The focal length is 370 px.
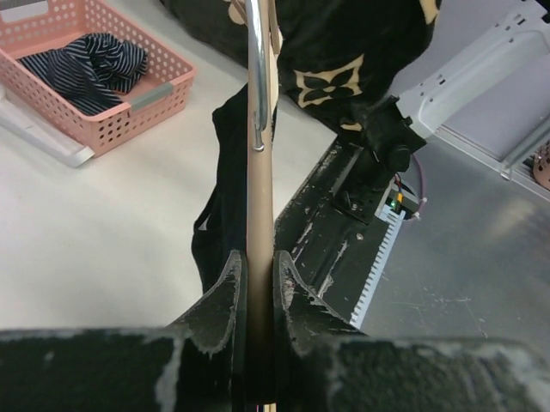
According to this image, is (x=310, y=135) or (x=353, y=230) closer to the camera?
(x=353, y=230)

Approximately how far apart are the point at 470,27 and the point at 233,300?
0.808m

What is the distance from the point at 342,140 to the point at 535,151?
418 mm

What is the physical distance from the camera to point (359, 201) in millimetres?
618

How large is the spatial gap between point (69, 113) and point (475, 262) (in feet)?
2.178

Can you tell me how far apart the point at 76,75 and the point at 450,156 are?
0.718 metres

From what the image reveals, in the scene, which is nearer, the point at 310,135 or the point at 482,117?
the point at 310,135

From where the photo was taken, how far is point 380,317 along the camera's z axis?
1.676ft

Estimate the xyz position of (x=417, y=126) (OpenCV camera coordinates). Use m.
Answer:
(0.202, -0.113, 0.531)

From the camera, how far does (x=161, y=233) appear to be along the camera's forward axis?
1.605 feet

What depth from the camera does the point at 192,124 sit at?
62.6 cm

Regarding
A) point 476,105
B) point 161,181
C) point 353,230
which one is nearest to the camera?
point 161,181

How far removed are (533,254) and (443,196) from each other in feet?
0.612

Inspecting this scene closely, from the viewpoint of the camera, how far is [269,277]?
0.355 ft

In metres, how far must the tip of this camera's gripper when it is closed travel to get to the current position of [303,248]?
0.398

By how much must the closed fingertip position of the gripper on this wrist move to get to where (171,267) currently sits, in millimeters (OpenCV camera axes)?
(-126, 59, 317)

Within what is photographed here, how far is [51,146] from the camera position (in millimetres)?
501

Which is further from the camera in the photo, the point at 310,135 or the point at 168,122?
the point at 310,135

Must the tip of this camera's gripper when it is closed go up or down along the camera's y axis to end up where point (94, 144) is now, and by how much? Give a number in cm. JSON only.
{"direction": "up", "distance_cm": 10.4}

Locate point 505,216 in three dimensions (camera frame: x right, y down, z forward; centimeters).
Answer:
(44.7, 2.1, 72.4)

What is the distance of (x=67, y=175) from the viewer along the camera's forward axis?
0.499 metres

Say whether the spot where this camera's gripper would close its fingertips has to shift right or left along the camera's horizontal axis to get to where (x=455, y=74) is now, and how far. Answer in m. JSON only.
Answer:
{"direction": "right", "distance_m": 0.246}

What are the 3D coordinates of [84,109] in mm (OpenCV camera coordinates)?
(-297, -151, 570)

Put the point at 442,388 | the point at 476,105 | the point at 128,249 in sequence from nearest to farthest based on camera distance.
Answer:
the point at 442,388 → the point at 128,249 → the point at 476,105

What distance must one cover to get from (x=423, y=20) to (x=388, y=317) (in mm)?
458

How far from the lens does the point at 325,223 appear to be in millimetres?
582

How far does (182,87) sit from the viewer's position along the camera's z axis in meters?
0.581
